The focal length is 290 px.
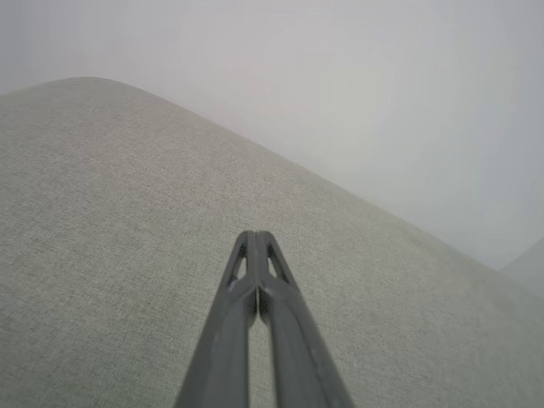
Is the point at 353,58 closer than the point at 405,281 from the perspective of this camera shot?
No

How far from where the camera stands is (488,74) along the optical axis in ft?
1.796

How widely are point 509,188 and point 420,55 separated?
378 mm

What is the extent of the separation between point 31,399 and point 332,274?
0.236 m

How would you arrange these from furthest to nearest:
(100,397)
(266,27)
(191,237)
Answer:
(266,27), (191,237), (100,397)

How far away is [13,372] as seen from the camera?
0.140 meters

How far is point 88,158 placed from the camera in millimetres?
270

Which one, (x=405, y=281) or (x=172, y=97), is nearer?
(x=405, y=281)

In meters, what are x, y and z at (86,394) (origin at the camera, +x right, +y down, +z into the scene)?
(-0.097, 0.100, 0.150)

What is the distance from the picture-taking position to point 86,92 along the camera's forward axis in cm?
37.9

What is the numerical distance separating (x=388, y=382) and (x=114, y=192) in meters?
0.273

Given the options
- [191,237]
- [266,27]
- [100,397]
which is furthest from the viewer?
[266,27]

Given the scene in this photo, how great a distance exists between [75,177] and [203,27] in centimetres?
44.3

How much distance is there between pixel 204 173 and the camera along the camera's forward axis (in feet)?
1.083

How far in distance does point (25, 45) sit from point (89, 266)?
70.2cm

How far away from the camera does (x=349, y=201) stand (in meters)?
0.453

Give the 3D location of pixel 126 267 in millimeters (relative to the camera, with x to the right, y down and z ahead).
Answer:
(-103, 45, 204)

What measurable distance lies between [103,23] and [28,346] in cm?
64.2

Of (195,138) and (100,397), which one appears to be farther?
(195,138)

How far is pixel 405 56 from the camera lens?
54.4 cm

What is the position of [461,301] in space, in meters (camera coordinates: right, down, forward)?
(0.227, 0.118, 0.366)

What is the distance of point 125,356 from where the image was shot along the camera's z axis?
169 millimetres

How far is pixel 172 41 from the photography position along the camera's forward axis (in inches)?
22.44
